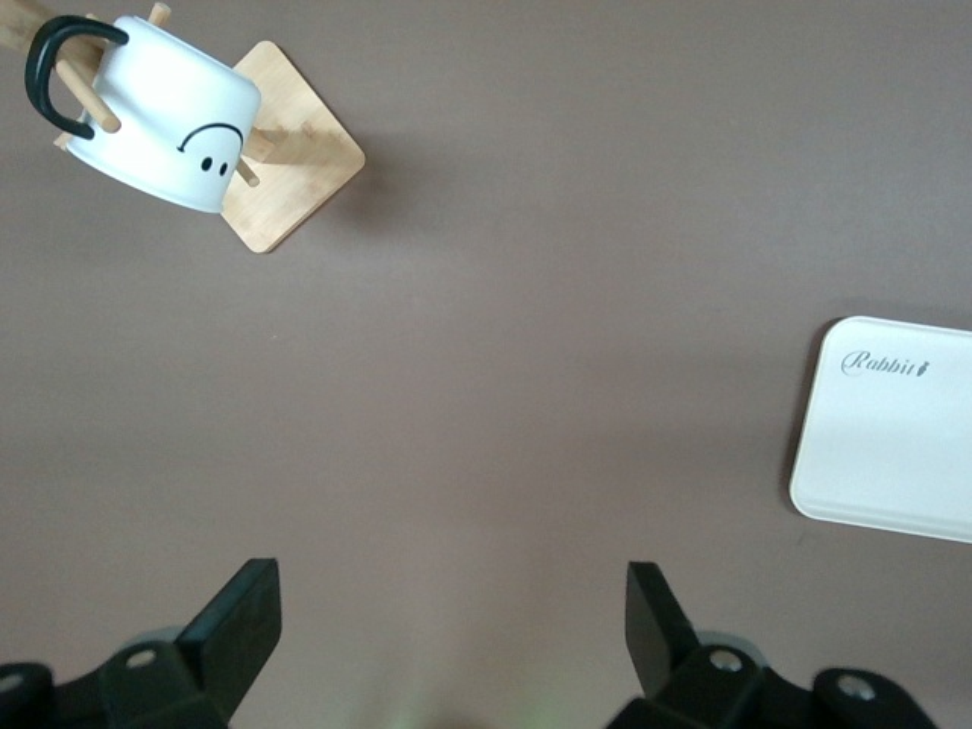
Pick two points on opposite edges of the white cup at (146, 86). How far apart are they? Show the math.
Physical size ≈ 8.9 cm
Opposite edges: (104, 172), (172, 35)
Size in pixels = √((172 − 104)² + (172 − 35)²) = 153 px
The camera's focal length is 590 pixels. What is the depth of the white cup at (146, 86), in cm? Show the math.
Distance = focal length × physical size / size in pixels = 590 × 8.9 / 153 = 34.3 cm
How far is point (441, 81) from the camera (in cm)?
60.4
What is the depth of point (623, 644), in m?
0.678
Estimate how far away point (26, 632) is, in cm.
72.7
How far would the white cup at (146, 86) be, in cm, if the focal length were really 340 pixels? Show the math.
Distance = focal length × physical size / size in pixels = 340 × 8.9 / 153 = 19.8 cm
